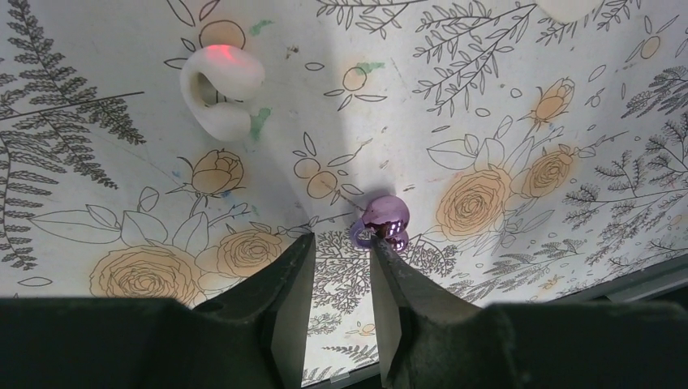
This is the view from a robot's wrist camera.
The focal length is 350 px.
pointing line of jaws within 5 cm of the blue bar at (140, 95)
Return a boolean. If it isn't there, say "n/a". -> n/a
Give a pixel on the purple earbud, and its distance along the optical axis in cm. If it isn't there, say "n/a". -> (383, 216), 14.4 cm
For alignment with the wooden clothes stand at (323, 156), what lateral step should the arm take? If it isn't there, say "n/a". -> n/a
